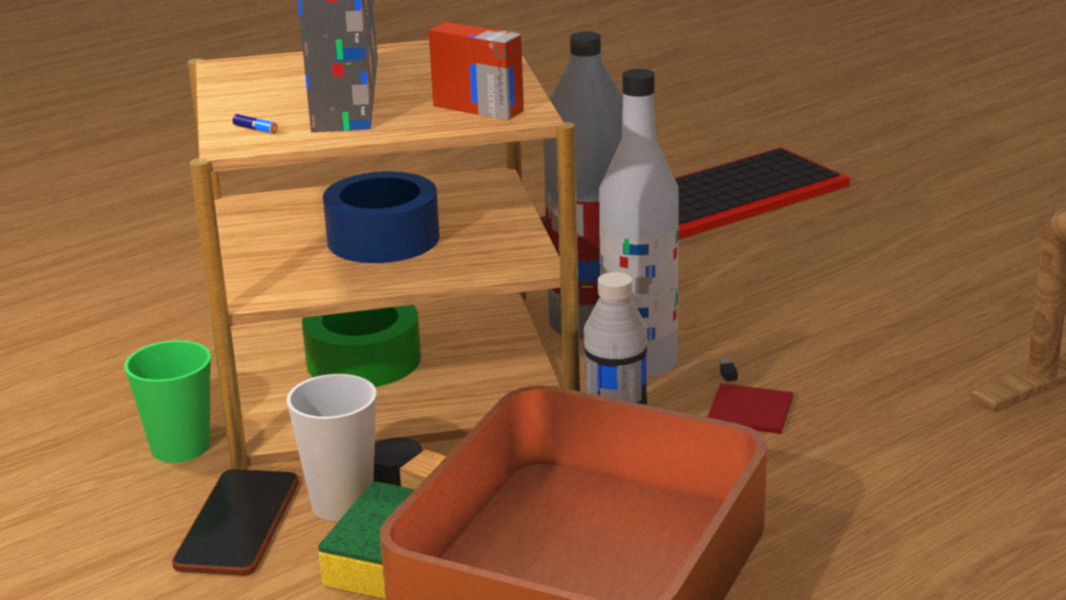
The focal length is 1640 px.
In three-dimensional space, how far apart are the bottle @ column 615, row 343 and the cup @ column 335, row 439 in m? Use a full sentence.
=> In the real scene, the bottle @ column 615, row 343 and the cup @ column 335, row 439 are separated by 0.26 m, point to point.
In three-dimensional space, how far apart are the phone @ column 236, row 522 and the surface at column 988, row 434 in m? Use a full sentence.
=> In the real scene, the phone @ column 236, row 522 and the surface at column 988, row 434 are separated by 0.68 m, point to point.
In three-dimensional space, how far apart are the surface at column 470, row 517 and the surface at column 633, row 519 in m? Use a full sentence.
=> In the real scene, the surface at column 470, row 517 and the surface at column 633, row 519 are separated by 0.14 m, point to point.
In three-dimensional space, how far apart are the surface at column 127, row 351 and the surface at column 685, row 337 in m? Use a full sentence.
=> In the real scene, the surface at column 127, row 351 and the surface at column 685, row 337 are separated by 0.58 m, point to point.
